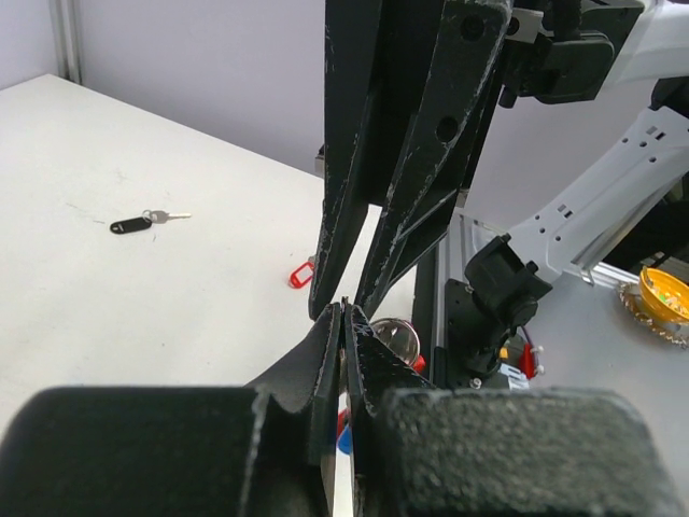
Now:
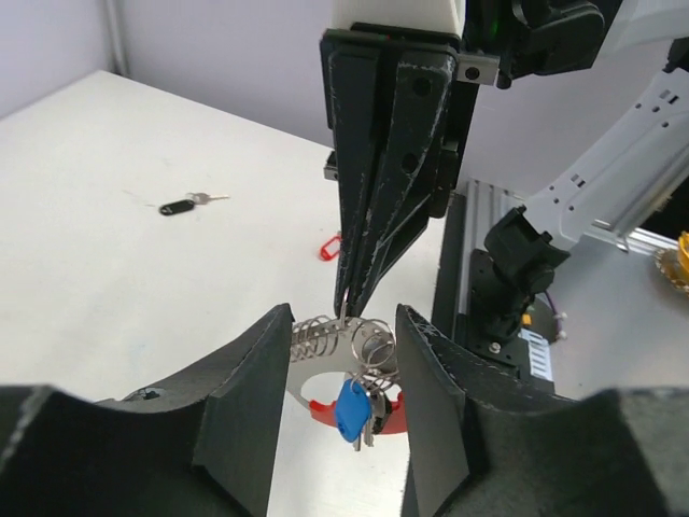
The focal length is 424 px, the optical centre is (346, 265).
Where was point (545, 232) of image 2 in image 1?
[531, 262]
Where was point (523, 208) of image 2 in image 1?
[508, 236]
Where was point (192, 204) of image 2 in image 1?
[148, 222]
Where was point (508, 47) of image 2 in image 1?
[525, 58]
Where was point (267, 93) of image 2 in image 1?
[234, 110]
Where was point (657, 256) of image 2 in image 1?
[620, 290]
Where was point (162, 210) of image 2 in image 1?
[112, 227]
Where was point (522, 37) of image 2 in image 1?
[540, 48]
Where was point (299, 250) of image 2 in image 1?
[267, 276]
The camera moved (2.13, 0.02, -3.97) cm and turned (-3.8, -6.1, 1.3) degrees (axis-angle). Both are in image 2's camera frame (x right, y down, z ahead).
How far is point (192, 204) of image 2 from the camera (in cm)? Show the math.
Match in image 1: (148, 222)
Lens distortion: small
With the camera's turn undone = (148, 222) rotated by (3.8, 6.1, -1.3) degrees = (198, 200)
Parallax in x = 198 - 192 = 6 px, too small to triangulate
Depth by eye: about 59.6 cm
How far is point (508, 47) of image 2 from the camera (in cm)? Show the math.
Match in image 1: (525, 58)
Lens distortion: small
With the camera's turn undone = (525, 58) rotated by (3.8, 6.1, -1.3) degrees = (583, 4)
Parallax in x = 583 - 508 = 75 px
Pixels from centre = 583 - 346 = 237 px
Depth = (focal length * move right - pixels from centre * move ahead) / parallax = (424 * 2.13 - 237 * (-3.97)) / 75 = (903.12 - (-940.89)) / 75 = 1844.01 / 75 = 24.6 cm
